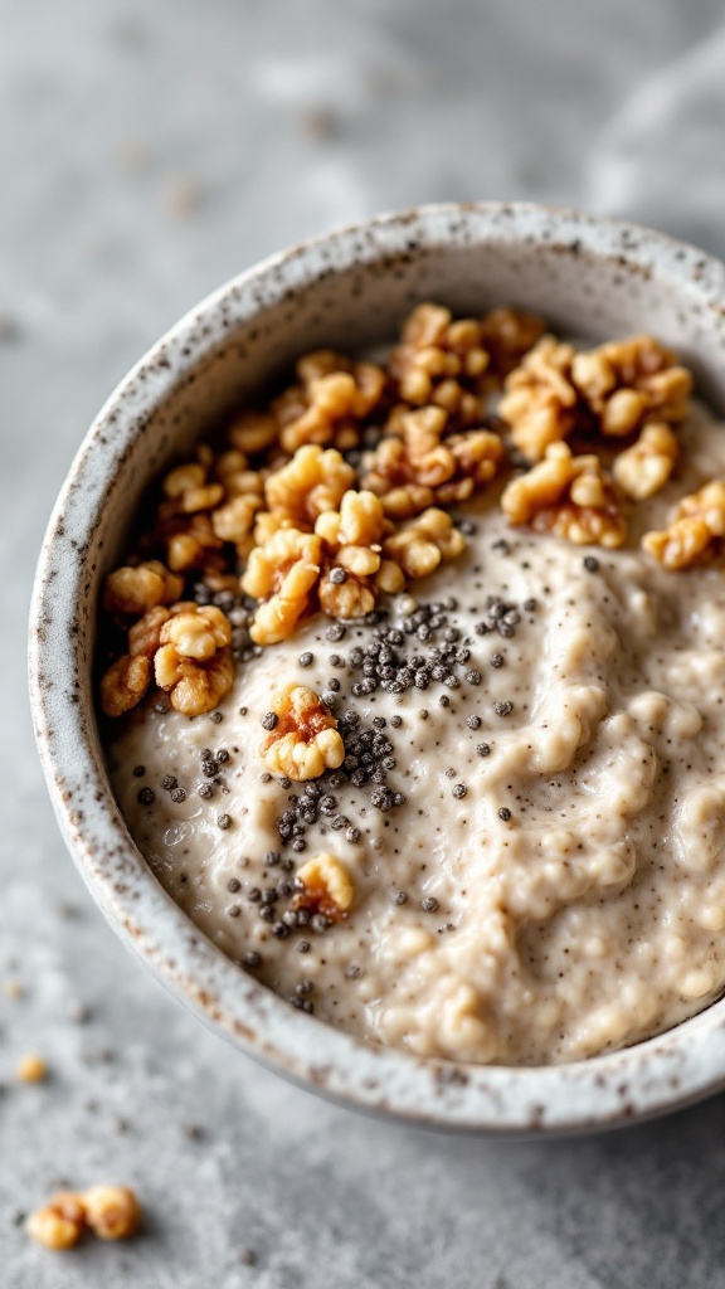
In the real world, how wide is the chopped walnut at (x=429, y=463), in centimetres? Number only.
1.5

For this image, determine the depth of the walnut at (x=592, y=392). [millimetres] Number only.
316

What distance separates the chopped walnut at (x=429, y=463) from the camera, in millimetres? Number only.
310

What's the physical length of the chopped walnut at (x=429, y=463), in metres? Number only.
0.022

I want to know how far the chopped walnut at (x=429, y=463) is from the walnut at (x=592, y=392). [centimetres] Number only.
2.8

